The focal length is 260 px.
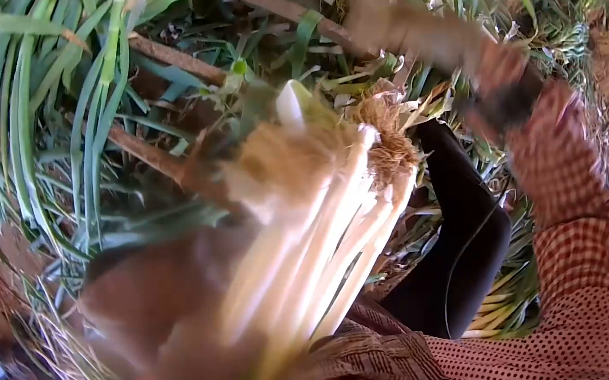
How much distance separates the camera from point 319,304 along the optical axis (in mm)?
250

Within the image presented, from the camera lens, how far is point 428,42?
0.17 meters

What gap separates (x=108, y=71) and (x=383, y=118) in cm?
44.4

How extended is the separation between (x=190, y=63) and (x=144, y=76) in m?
0.39

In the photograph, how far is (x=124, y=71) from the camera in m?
0.31

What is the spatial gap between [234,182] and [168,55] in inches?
11.94

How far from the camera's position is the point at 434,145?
20.74 inches

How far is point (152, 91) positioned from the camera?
23.79 inches

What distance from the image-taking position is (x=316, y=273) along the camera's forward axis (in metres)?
0.25

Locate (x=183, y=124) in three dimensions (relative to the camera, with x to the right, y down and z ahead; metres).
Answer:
(-0.314, -0.174, 0.620)

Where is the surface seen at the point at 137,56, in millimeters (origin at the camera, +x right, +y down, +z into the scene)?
(-307, -255, 371)

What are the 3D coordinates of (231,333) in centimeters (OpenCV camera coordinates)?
(-6.7, 13.4, 21.3)

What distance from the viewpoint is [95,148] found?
35.0cm

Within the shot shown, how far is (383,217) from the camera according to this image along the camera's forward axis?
29.3 cm

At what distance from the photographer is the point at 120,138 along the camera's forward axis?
0.36 meters
